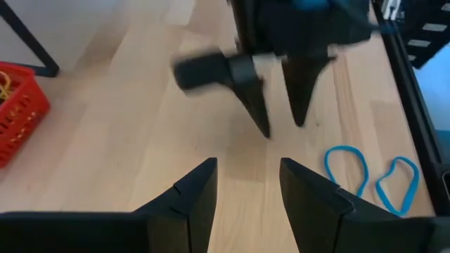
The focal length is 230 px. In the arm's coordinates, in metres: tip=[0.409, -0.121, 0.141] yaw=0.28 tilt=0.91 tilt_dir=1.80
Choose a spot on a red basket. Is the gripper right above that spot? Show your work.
Red basket: pixel (24, 109)
Going straight down, the gripper lands at: (228, 222)
Gap right in the picture ≈ -0.229 m
Gap up in the picture ≈ 0.108 m
Picture right, in the arm's axes = (cos(yaw), sin(yaw)) = (cos(0.28), sin(0.28)) = (0.961, 0.276)
Picture up, in the arm's axes = (-sin(yaw), cos(yaw)) = (-0.276, 0.961)
Move = gap right × picture right + gap up × picture up = -0.229 × (0.961, 0.276) + 0.108 × (-0.276, 0.961) = (-0.250, 0.041) m
New position = tip + move = (0.409, -0.121) + (-0.250, 0.041) = (0.159, -0.080) m
Length of the move = √((-0.250)² + 0.041²) = 0.253 m
Lined up (within 0.02 m)? 0.253 ≥ 0.02, so no
